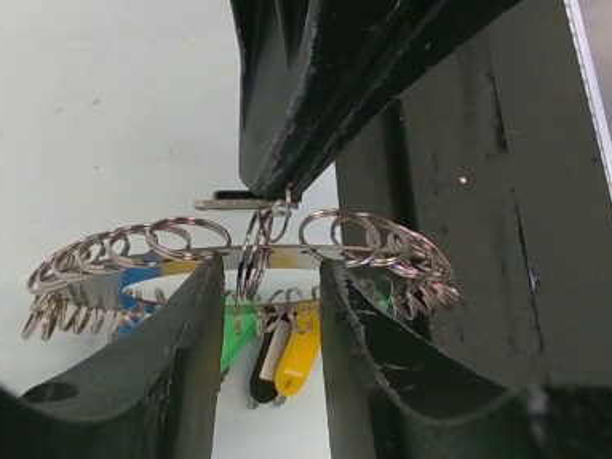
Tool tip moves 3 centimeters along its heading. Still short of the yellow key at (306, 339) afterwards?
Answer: yep
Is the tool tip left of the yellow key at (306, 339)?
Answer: yep
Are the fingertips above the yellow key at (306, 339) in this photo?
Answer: yep
